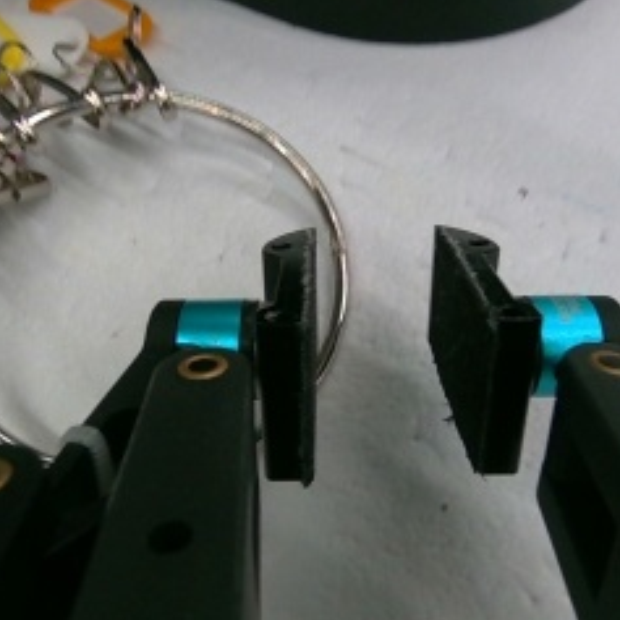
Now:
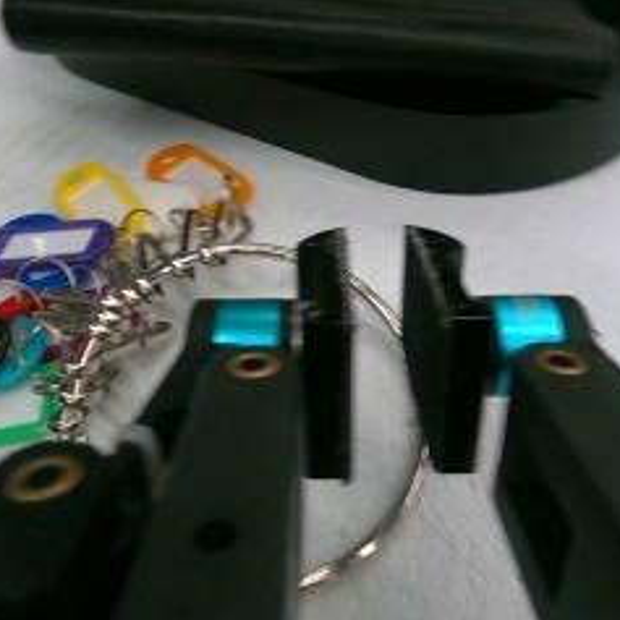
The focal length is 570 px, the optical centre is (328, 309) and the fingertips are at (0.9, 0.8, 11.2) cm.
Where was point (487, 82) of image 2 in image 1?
out of view
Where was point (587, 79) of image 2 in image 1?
out of view
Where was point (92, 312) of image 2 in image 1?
out of view
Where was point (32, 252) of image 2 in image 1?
out of view
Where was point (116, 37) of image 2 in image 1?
out of view
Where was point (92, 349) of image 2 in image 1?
out of view
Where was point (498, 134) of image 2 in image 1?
out of view
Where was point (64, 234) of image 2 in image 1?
out of view
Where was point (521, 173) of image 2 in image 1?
[463, 25]
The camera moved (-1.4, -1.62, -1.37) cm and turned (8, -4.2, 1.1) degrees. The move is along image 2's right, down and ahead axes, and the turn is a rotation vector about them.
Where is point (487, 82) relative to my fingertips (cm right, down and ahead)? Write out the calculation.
Match in image 1: out of view, so can't triangulate
Depth ~ 16.1 cm
Right of the camera = (x - centre x) * depth / focal length = (487 - 328) * 16.1 / 570 = 4.5 cm
Down from the camera = (y - centre y) * depth / focal length = (82 - 309) * 16.1 / 570 = -6.4 cm
Offset = (right, down, depth) - fingertips = (4.5, -6.4, 16.1) - (0.9, 0.8, 11.2) = (3.6, -7.2, 4.9) cm
If I closed now, would that point be between the fingertips? no
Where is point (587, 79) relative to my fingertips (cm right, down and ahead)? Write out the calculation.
Match in image 1: out of view, so can't triangulate
Depth ~ 15.4 cm
Right of the camera = (x - centre x) * depth / focal length = (587 - 328) * 15.4 / 570 = 7.0 cm
Down from the camera = (y - centre y) * depth / focal length = (79 - 309) * 15.4 / 570 = -6.2 cm
Offset = (right, down, depth) - fingertips = (7.0, -6.2, 15.4) - (0.9, 0.8, 11.2) = (6.1, -7.0, 4.2) cm
If I closed now, would that point be between the fingertips? no
